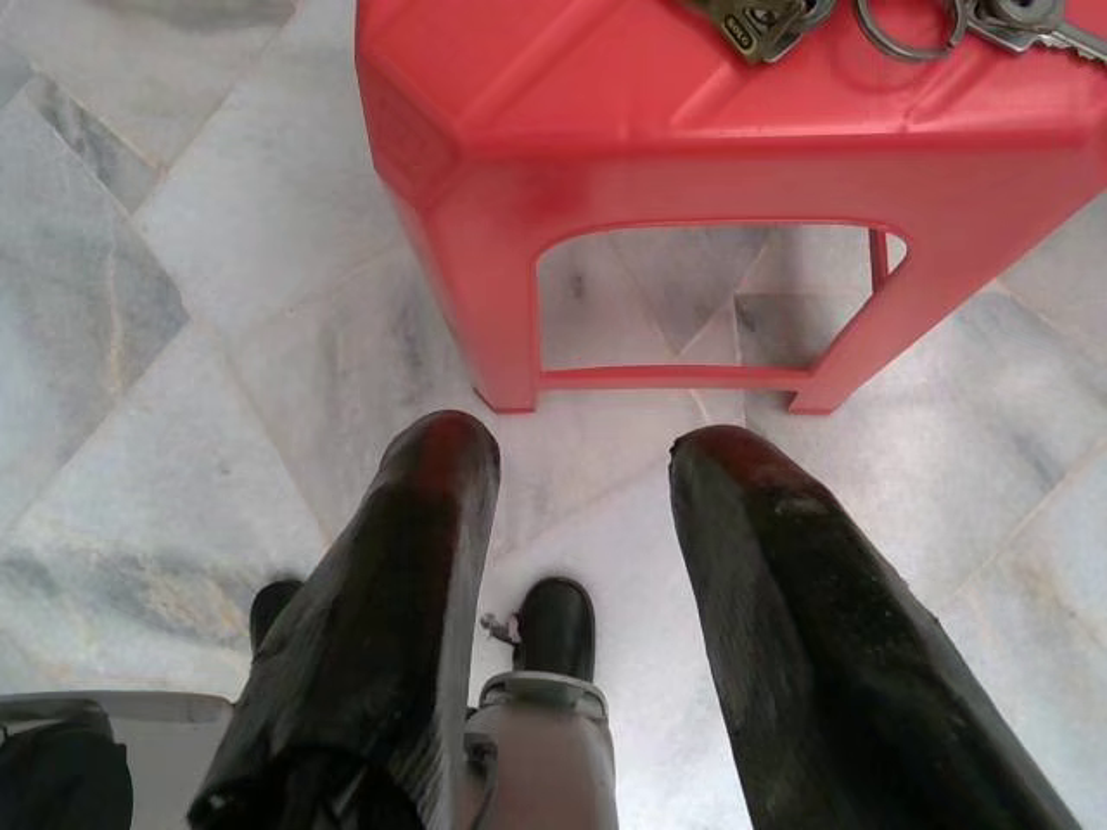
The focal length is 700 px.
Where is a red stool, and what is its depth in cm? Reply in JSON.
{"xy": [537, 121], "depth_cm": 21.8}
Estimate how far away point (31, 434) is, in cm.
69.5
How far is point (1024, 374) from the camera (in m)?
0.630
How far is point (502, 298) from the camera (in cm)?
34.0
